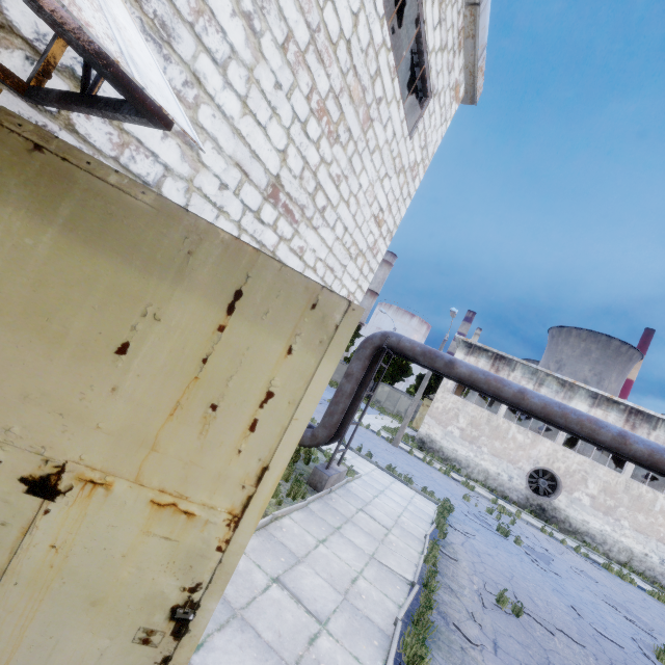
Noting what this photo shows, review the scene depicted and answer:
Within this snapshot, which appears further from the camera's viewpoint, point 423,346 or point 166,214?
point 423,346

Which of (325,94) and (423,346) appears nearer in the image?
(325,94)

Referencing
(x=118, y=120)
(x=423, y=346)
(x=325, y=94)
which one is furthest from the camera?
(x=423, y=346)

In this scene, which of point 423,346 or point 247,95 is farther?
point 423,346

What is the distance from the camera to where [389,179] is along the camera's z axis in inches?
261

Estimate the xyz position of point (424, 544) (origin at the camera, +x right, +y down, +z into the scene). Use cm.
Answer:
(271, 627, 980)

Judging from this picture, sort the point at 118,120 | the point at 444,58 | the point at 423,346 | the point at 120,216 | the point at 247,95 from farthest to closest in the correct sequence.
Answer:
the point at 423,346
the point at 444,58
the point at 247,95
the point at 120,216
the point at 118,120

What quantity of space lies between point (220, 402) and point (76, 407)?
87cm

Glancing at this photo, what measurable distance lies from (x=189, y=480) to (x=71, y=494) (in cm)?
71

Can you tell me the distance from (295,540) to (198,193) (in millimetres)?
6872

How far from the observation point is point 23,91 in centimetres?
206

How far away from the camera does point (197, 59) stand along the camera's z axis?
9.45 feet

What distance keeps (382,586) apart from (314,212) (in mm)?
7504

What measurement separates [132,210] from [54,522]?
80.5 inches

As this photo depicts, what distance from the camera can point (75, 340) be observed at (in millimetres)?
2082

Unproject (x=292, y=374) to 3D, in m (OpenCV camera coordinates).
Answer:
(-0.29, 0.31, 2.44)

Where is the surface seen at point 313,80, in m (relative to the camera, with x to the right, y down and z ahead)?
(-0.23, -3.06, 4.04)

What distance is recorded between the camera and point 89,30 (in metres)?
1.05

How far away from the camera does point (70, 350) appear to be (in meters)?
2.08

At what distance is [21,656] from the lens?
2113 mm

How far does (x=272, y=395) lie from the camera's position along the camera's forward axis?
241 cm

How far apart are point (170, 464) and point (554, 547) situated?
2286 centimetres

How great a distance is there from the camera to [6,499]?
6.70ft
